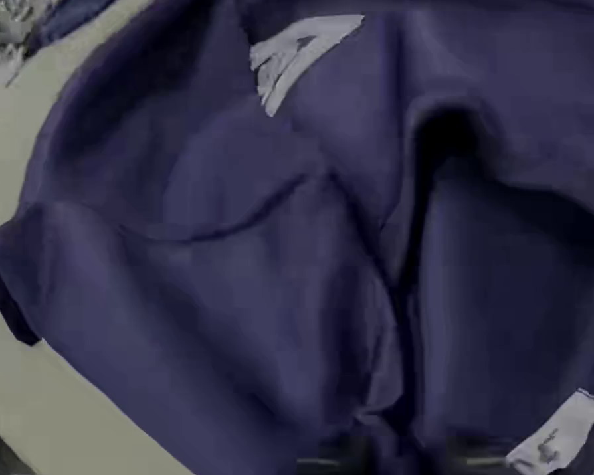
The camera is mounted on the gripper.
The surface at <496, 103> sits 13 cm from the camera.
The depth of the surface at <325, 86> is 18 cm.
In camera coordinates, the surface at <285, 67> has a depth of 20 cm.
Out of the surface at <197, 313> and the surface at <288, 95>, closest to the camera is the surface at <197, 313>.
The photo places the surface at <248, 261> at a depth of 15 cm.
From the viewpoint of this photo, the surface at <439, 29> is 16 cm away.
Measured point to point, the surface at <248, 261> and the surface at <325, 86> are 9 cm apart.
